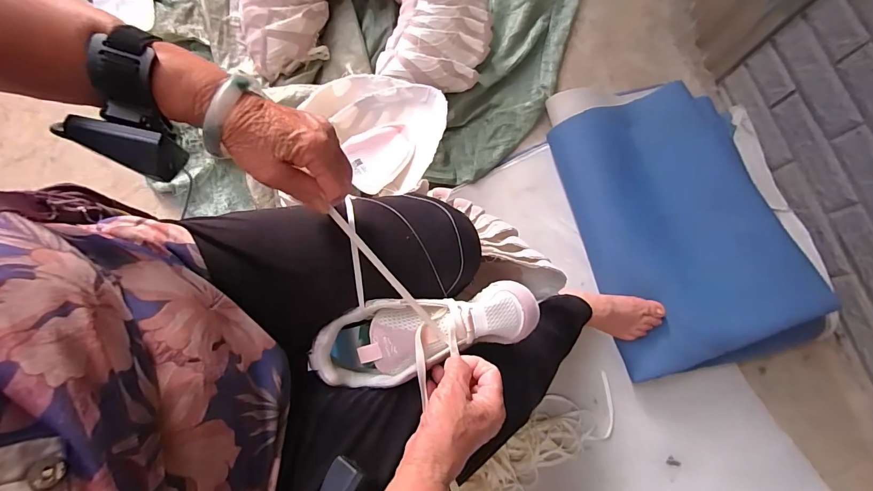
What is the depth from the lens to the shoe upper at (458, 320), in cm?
40.1
